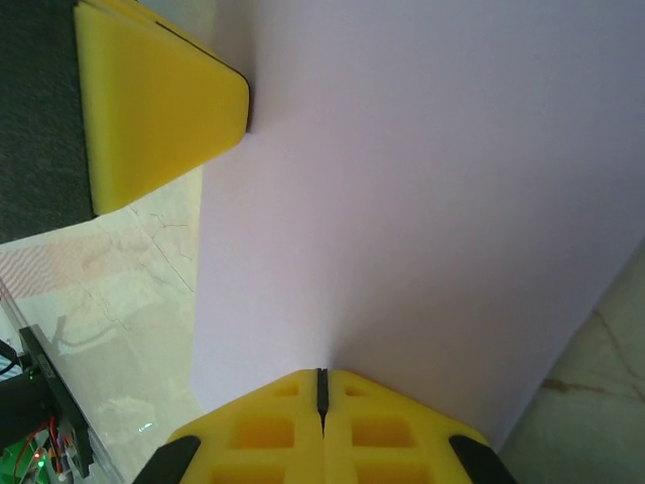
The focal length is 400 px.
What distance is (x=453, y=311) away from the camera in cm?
6.9

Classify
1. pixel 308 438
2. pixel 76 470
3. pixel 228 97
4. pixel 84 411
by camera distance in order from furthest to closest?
1. pixel 76 470
2. pixel 84 411
3. pixel 228 97
4. pixel 308 438

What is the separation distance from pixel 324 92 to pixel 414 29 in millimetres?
21

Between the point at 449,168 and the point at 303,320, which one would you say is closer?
the point at 449,168

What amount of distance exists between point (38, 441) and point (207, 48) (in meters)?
0.49

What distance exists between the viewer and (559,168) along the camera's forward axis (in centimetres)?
5.2

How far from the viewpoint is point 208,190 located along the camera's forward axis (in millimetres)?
115

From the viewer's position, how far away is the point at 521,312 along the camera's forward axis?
6.0 centimetres

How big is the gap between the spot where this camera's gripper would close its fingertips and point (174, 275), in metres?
0.08

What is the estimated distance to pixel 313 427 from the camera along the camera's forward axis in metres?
0.07

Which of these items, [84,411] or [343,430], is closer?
[343,430]

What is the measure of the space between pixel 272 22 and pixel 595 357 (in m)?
0.08

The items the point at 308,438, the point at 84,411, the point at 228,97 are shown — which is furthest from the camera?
the point at 84,411

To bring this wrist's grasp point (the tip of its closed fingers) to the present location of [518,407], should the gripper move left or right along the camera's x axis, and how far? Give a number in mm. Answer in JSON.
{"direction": "right", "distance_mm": 31}

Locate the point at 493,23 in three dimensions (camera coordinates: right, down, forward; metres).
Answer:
(0.024, -0.030, 0.054)

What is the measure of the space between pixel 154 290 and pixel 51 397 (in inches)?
12.78

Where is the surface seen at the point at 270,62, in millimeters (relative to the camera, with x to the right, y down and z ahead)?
(-10, -39, 86)

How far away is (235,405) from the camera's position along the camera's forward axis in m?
0.07

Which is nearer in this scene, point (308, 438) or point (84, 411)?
point (308, 438)

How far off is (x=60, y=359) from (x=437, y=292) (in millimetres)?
408

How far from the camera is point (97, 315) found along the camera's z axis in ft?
0.77

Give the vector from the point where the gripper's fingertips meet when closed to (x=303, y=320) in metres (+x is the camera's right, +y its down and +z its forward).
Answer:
(-0.005, -0.016, 0.005)

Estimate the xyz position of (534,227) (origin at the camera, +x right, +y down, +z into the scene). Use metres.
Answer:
(0.031, -0.002, 0.056)

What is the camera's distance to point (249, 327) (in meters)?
0.12

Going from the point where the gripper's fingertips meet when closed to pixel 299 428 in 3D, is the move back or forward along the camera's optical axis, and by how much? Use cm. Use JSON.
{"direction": "back", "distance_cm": 2.7}

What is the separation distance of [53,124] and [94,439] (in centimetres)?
36.8

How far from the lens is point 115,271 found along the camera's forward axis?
19.2 cm
